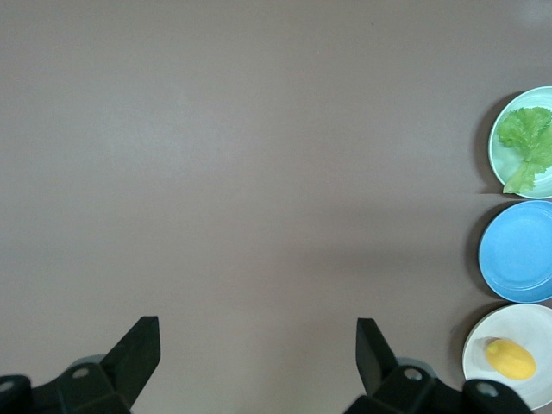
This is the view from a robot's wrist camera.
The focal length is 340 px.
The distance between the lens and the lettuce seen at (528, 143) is 596 mm.
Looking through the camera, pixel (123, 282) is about 646 mm away.
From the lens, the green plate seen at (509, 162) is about 618 mm away.
